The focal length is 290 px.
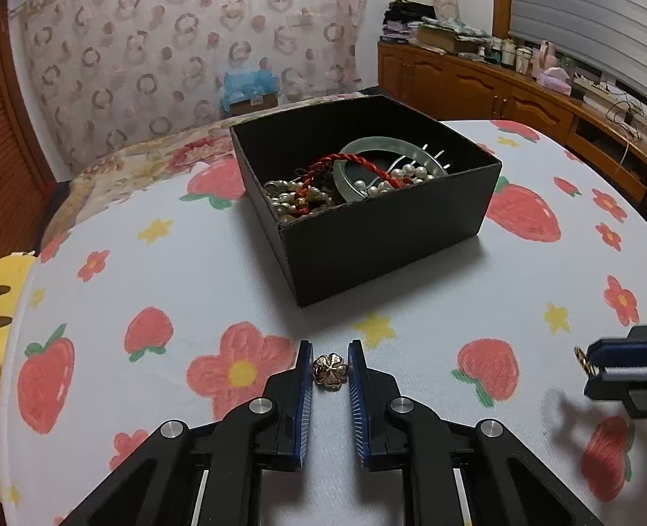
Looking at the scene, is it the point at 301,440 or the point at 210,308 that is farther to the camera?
the point at 210,308

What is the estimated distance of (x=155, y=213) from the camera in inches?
8.73

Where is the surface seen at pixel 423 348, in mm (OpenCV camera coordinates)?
(48, 41, 130)

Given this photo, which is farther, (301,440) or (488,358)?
(488,358)

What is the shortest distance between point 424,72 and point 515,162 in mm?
1695

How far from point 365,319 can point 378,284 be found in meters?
0.024

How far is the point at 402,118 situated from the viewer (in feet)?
0.656

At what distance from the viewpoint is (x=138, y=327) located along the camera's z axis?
0.482 feet

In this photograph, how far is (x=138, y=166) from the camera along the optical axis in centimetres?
93.5

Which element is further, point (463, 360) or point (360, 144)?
point (360, 144)

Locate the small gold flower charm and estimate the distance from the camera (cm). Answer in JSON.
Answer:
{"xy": [329, 371], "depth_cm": 12.3}

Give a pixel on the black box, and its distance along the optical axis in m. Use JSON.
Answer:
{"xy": [379, 234], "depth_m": 0.133}

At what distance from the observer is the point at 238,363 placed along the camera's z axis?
13.1 centimetres

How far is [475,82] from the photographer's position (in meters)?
1.158

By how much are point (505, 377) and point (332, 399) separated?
85mm

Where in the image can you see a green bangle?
(379, 154)

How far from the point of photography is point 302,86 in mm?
1783

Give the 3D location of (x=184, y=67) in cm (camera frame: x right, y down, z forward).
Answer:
(-89.3, -125.8, 140.1)

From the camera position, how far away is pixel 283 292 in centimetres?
15.8

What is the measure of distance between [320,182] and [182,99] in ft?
6.413
